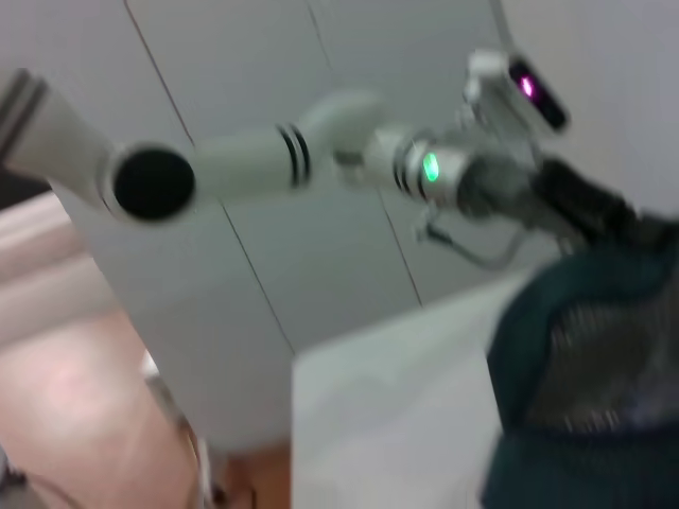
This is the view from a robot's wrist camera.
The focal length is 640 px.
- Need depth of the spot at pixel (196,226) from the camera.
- That's 1.52 m.
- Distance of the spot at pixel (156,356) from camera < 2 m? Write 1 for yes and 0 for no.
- 1
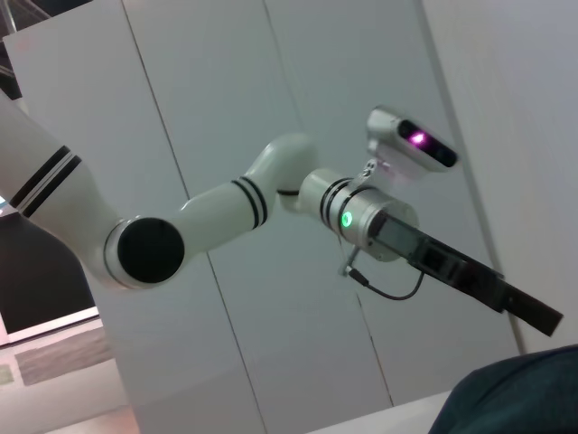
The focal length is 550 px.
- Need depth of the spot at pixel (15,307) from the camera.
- That's 4.94 m.
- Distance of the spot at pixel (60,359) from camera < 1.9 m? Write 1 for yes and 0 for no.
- 0
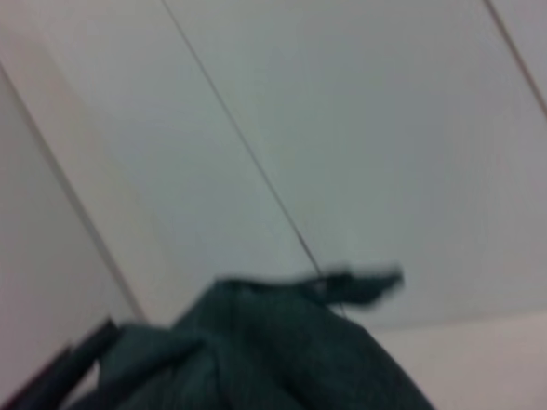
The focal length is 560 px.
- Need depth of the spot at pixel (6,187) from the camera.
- That's 1.29 m.
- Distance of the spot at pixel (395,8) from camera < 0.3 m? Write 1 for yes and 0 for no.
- 0
